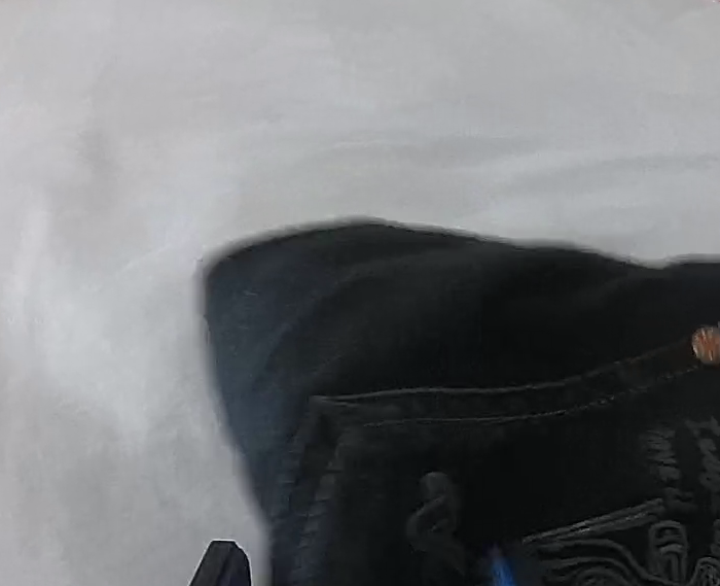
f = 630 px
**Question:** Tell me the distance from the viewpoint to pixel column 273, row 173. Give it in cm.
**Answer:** Close to 26.2 centimeters.

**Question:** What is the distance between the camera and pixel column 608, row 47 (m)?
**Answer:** Roughly 0.421 meters from the viewpoint.

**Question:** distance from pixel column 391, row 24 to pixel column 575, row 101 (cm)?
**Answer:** roughly 12.8 centimeters

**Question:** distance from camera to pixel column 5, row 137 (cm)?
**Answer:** I'd say 27.5 centimeters.

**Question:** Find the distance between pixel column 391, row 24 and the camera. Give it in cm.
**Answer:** Depth: 38.9 centimeters.

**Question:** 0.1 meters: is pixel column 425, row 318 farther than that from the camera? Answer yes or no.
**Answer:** yes

